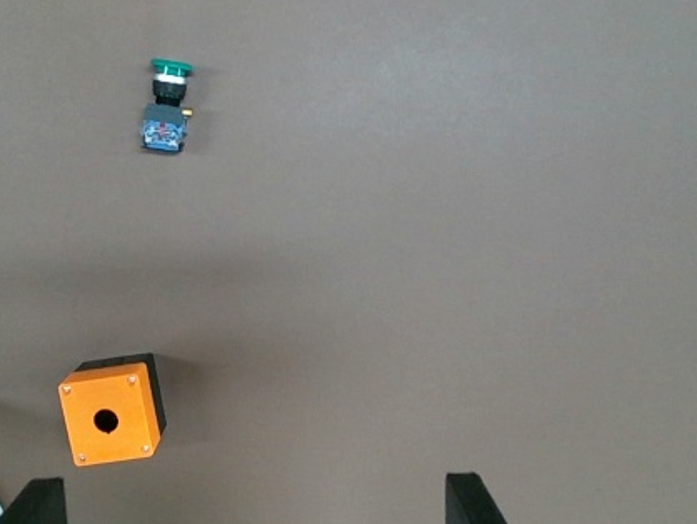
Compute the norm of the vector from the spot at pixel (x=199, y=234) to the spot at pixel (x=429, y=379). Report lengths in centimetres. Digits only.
26.3
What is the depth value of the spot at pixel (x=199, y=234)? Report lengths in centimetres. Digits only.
59.7
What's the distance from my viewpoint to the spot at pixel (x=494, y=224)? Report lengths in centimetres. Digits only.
61.7
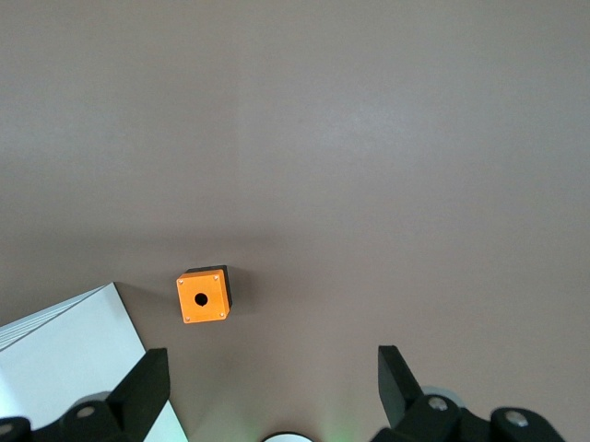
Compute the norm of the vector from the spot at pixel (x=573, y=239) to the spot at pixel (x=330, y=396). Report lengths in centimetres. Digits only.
52.9
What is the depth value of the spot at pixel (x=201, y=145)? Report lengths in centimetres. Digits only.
61.1
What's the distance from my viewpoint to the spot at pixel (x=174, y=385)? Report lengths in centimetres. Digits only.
68.1
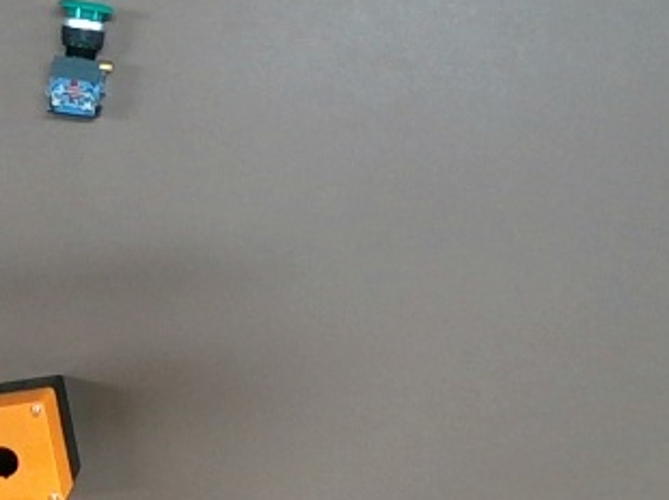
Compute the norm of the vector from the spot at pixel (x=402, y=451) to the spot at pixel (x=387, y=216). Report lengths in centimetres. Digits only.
18.1
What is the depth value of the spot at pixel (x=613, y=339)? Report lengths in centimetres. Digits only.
64.9
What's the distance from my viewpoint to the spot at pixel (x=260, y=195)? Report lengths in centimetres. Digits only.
60.5
